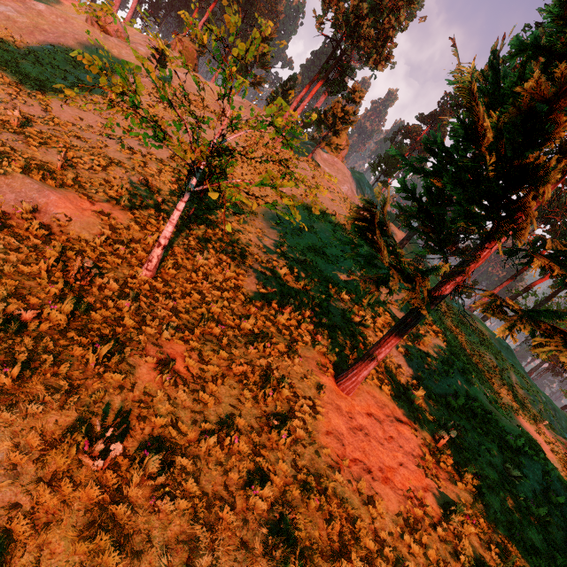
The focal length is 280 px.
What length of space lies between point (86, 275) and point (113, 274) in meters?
1.01

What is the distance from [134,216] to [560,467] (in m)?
29.1

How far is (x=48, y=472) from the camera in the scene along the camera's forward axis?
13.4 ft

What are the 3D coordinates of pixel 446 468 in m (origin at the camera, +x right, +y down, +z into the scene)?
(4.90, 5.54, 8.50)

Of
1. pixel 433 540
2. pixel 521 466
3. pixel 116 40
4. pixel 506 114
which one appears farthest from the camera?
pixel 116 40

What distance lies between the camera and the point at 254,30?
673 centimetres

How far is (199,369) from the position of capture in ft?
22.0

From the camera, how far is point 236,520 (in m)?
4.70

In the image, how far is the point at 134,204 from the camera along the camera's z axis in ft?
38.9

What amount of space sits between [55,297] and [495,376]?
3029 centimetres

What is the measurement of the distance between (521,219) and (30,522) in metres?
10.4

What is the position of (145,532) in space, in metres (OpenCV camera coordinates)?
(-2.01, 3.63, 4.14)

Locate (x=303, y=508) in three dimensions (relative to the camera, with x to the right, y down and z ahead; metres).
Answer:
(0.37, 4.18, 5.28)

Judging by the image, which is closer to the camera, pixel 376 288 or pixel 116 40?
pixel 376 288

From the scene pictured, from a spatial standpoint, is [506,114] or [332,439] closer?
[506,114]

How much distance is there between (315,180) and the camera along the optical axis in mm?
29516

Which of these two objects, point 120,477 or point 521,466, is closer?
point 120,477

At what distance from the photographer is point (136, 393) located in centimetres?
556

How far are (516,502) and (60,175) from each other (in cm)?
1942

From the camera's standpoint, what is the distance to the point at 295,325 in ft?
35.5

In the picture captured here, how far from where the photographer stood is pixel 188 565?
13.2 ft

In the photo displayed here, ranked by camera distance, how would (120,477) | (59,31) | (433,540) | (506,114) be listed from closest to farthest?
(120,477), (506,114), (433,540), (59,31)

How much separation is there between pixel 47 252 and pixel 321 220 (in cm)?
1535
